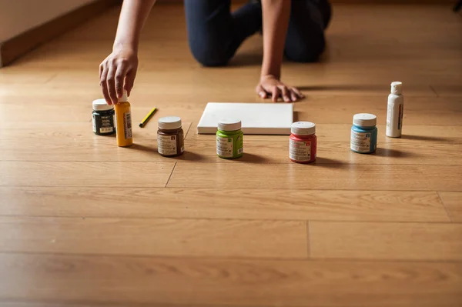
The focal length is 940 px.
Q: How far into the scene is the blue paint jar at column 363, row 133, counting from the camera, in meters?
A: 1.580 m.
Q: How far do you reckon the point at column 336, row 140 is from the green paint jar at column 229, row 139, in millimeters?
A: 218 mm.
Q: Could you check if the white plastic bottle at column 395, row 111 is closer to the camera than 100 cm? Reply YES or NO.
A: NO.
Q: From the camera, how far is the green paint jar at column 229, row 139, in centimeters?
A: 156.8 cm.
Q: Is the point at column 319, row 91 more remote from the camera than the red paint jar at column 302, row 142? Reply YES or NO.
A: YES.
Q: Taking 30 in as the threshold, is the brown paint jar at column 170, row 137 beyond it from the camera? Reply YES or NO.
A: YES.
